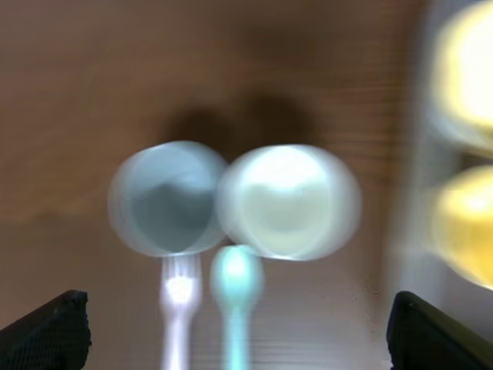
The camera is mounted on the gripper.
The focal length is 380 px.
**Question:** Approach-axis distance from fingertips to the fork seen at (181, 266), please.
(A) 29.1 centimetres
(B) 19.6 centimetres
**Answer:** B

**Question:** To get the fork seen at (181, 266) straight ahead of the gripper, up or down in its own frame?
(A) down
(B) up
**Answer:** A

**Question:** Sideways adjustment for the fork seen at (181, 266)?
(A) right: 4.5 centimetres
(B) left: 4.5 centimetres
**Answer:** B

